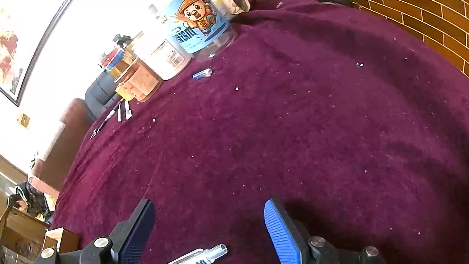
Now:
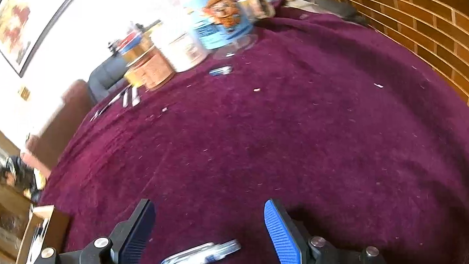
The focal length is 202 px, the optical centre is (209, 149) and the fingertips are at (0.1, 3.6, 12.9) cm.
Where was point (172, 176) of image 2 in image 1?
[164, 185]
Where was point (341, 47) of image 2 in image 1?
[318, 30]
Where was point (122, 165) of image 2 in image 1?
[121, 180]
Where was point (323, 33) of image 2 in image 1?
[299, 19]
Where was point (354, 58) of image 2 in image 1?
[332, 40]
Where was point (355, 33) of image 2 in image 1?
[332, 14]
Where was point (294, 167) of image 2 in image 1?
[275, 164]
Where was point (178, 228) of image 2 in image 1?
[172, 236]
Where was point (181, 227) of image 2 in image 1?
[175, 234]
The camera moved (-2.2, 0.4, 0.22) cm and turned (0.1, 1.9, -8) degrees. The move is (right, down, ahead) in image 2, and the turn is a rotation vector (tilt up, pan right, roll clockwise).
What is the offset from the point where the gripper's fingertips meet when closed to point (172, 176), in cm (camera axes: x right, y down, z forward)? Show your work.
Match in image 1: (164, 185)
Lens distortion: small
Without the rotation = (164, 185) rotated by (-0.1, -1.9, 8) degrees = (152, 179)
Parallax in x = 152 - 172 = -20 px
Pixels from centre = 152 - 209 = -57 px
Depth = (focal length · move right - pixels from centre · move ahead) / parallax = (202 · (-2.2) - (-57) · 0.22) / (-20) = (-444.4 - (-12.54)) / (-20) = -431.86 / (-20) = 21.6 cm
Right of the camera = (x - centre x) · depth / focal length = (172 - 209) · 21.6 / 202 = -4.0 cm
Down from the camera = (y - centre y) · depth / focal length = (176 - 149) · 21.6 / 202 = 2.9 cm
Offset = (right, down, depth) - fingertips = (-4.0, 2.9, 21.6) - (0.1, 3.6, 12.9) = (-4.1, -0.7, 8.7) cm
Between the fingers? no
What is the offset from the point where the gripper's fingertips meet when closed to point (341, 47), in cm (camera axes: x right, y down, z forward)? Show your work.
Match in image 1: (318, 30)
Lens distortion: too large to triangulate
Estimated depth ≈ 17.6 cm
Right of the camera ≈ 15.5 cm
Down from the camera ≈ -12.0 cm
Offset = (right, down, depth) - fingertips = (15.5, -12.0, 17.6) - (0.1, 3.6, 12.9) = (15.4, -15.6, 4.7) cm
Between the fingers? no
